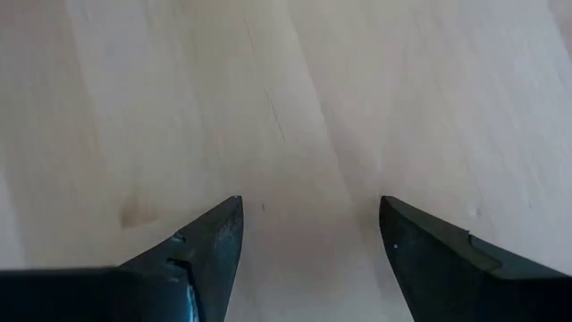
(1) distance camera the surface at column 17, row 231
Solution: approx. 11.8 cm
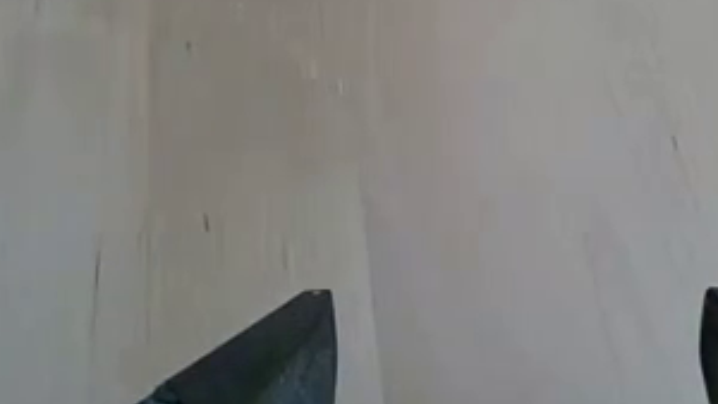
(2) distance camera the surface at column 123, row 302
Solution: approx. 16.0 cm
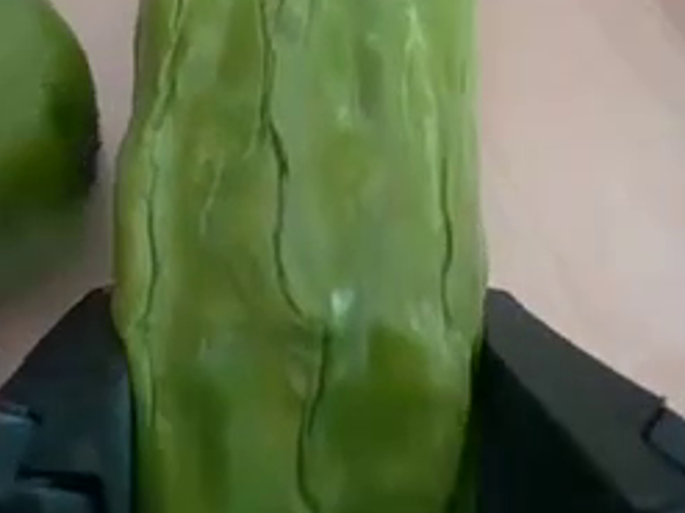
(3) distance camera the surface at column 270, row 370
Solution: approx. 7.9 cm
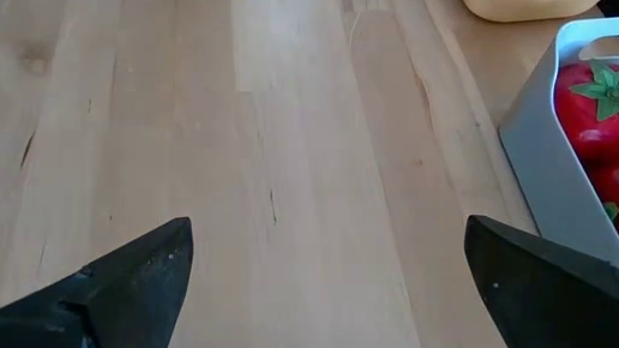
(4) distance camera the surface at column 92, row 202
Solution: approx. 23.1 cm
